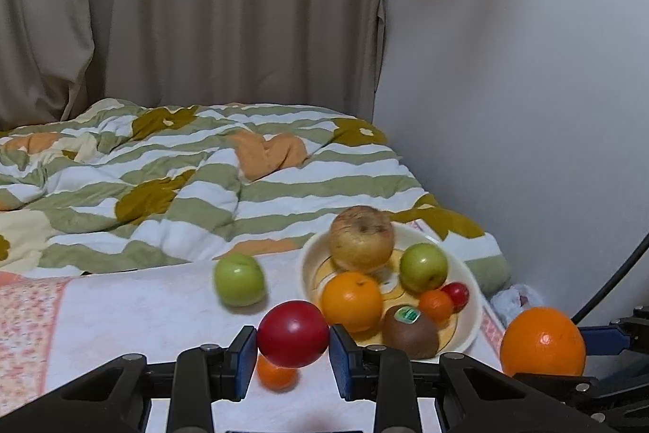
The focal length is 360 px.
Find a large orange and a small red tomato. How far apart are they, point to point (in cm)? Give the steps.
Large orange: at (541, 341), depth ≈ 14.9 cm
Small red tomato: at (294, 333), depth ≈ 14.6 cm
Difference across the image ≈ 13.0 cm
Depth difference = 14.9 − 14.6 = 0.3 cm
Straight-line distance = √(difference across the image² + depth difference²) = √(13.0² + 0.3²) = 13.0 cm
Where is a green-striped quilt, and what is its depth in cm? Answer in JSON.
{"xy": [125, 185], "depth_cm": 77.7}
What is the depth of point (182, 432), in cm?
6.3
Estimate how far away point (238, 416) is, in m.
0.266
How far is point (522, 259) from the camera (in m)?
0.765
